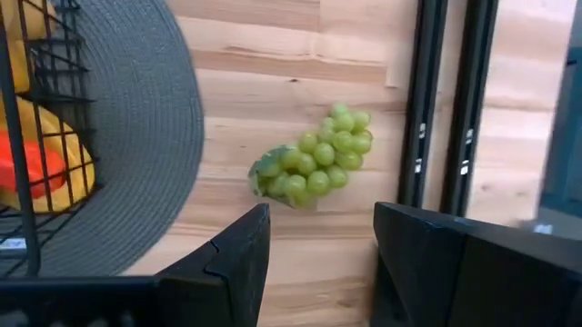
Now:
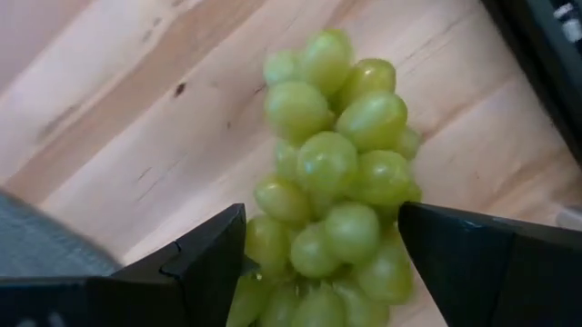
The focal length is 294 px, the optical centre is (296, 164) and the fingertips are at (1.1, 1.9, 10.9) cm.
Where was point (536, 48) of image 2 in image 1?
[406, 167]
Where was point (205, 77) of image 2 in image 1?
[306, 85]
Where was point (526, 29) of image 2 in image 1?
[407, 159]
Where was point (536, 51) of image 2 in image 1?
[406, 168]
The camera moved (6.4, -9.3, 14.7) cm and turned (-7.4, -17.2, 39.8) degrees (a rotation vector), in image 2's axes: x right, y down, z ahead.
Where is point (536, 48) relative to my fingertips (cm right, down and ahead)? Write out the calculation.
In image 1: (406, 167)
Lens distortion: small
Without the rotation = (406, 167) rotated by (7.4, 17.2, -39.8) degrees = (475, 10)
Shift in x = 475 - 536 = -61 px
Pixels from centre = 475 - 296 = 179 px
Depth = (focal length * move right - pixels from centre * move ahead) / shift = (294 * 6.4 - 179 * 14.7) / (-61) = (1881.6 - 2631.3) / (-61) = -749.7 / (-61) = 12.3 cm
Right of the camera ≈ 10.2 cm
Down from the camera ≈ -4.9 cm
From the fingertips = (right, down, depth) - fingertips = (10.2, -4.9, 12.3) - (1.1, 1.9, 10.9) = (9.1, -6.8, 1.4) cm
Between the fingers? no
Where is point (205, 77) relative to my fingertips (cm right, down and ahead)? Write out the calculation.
In image 1: (306, 85)
Lens distortion: small
Without the rotation = (306, 85) rotated by (7.4, 17.2, -39.8) degrees = (321, 25)
Shift in x = 321 - 205 = 116 px
Pixels from centre = 321 - 296 = 25 px
Depth = (focal length * move right - pixels from centre * move ahead) / shift = (294 * 6.4 - 25 * 14.7) / 116 = (1881.6 - 367.5) / 116 = 1514.1 / 116 = 13.1 cm
Right of the camera = (x - centre x) * depth / focal length = (205 - 296) * 13.1 / 294 = -4.1 cm
Down from the camera = (y - centre y) * depth / focal length = (77 - 164) * 13.1 / 294 = -3.9 cm
From the fingertips = (right, down, depth) - fingertips = (-4.1, -3.9, 13.1) - (1.1, 1.9, 10.9) = (-5.2, -5.8, 2.2) cm
Between the fingers? no
